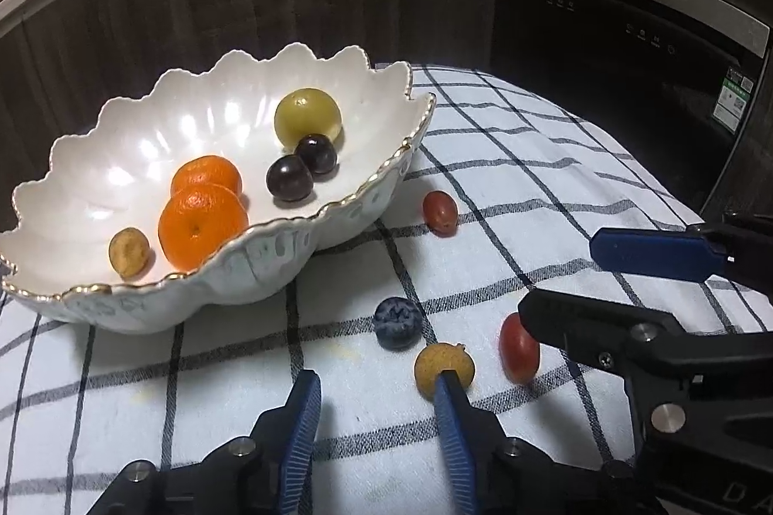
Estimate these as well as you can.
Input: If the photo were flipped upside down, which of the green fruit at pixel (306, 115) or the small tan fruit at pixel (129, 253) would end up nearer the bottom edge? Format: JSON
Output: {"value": "the green fruit"}
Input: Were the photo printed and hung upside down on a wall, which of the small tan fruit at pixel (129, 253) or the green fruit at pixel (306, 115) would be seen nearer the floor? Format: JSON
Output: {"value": "the green fruit"}
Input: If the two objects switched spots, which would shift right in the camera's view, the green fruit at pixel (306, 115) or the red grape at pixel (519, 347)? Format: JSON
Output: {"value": "the green fruit"}
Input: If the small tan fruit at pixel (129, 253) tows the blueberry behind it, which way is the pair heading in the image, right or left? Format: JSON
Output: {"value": "left"}
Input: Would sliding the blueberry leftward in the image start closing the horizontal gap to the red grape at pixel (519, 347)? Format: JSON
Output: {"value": "no"}
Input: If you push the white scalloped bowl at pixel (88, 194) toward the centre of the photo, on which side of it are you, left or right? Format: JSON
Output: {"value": "left"}
